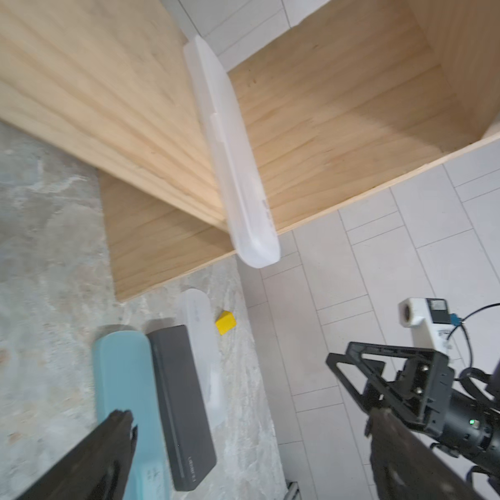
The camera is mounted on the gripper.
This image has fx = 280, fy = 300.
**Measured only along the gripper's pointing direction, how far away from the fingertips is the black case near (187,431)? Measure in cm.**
Along the gripper's pointing direction, the black case near (187,431) lies ahead of the fingertips by 18.2 centimetres.

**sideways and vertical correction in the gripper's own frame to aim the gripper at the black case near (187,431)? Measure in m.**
The in-plane displacement from the gripper axis to the black case near (187,431) amounts to 0.089 metres to the left and 0.275 metres down.

